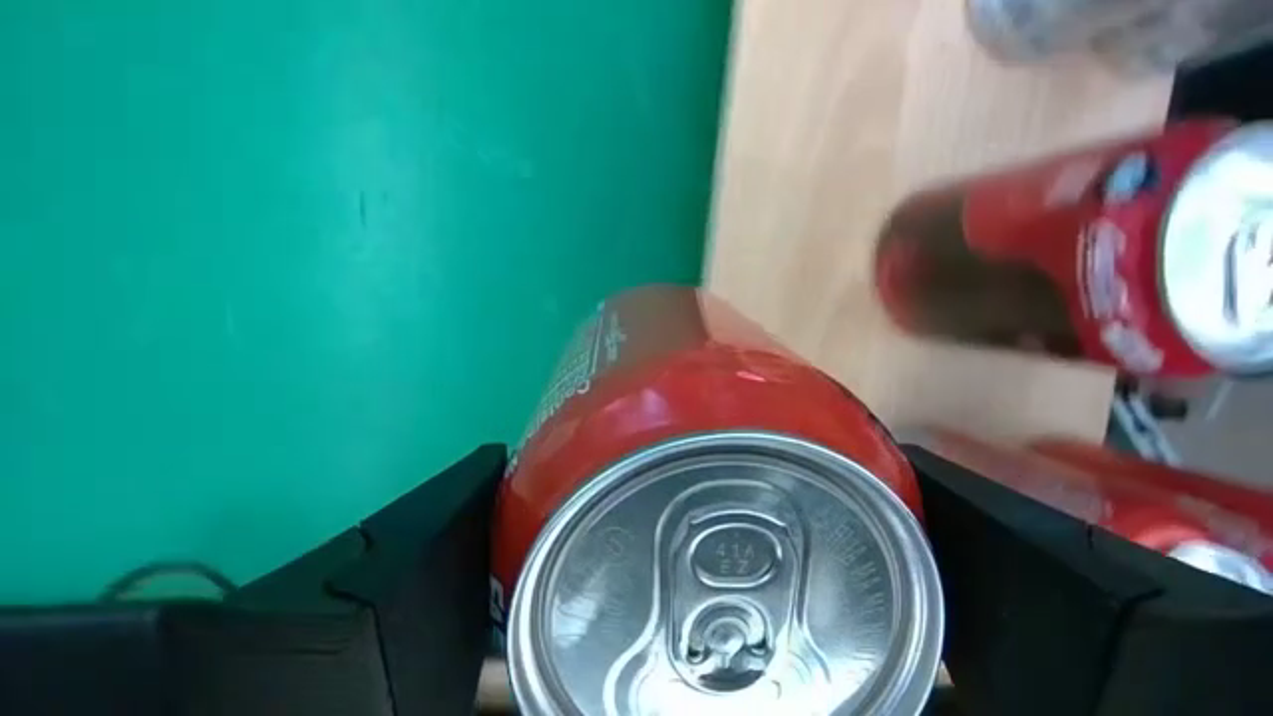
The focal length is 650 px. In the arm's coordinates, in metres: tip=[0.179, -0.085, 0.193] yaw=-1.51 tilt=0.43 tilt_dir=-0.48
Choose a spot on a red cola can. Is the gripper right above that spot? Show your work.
Red cola can: at (1085, 255)
Spot straight below the gripper: (701, 476)
Error right in the picture ~ 0.108 m
Error up in the picture ~ 0.047 m
Picture right, in the arm's axes = (cos(yaw), sin(yaw)) = (cos(-1.51), sin(-1.51)) = (0.061, -0.998)
Picture up, in the arm's axes = (-sin(yaw), cos(yaw)) = (0.998, 0.061)
Move = error right * picture right + error up * picture up = 0.108 * (0.061, -0.998) + 0.047 * (0.998, 0.061) = (0.053, -0.105) m
Target = tip + move = (0.179, -0.085) + (0.053, -0.105) = (0.232, -0.190) m
Distance to move = sqrt(0.053**2 + (-0.105)**2) = 0.118 m
Lined up (within 0.02 m)? 0.118 >= 0.02, so no
